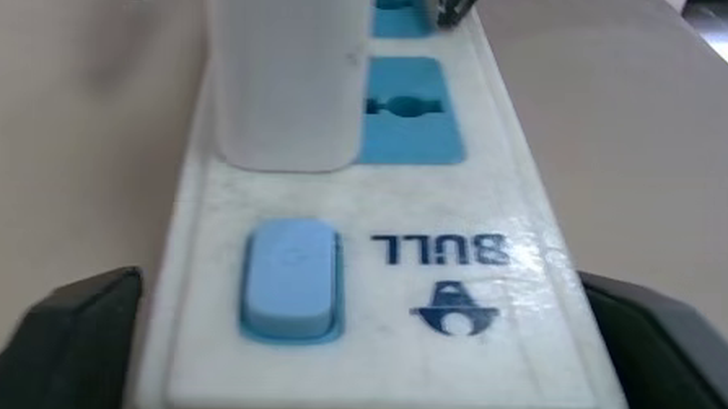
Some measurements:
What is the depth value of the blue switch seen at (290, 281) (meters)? 0.08 meters
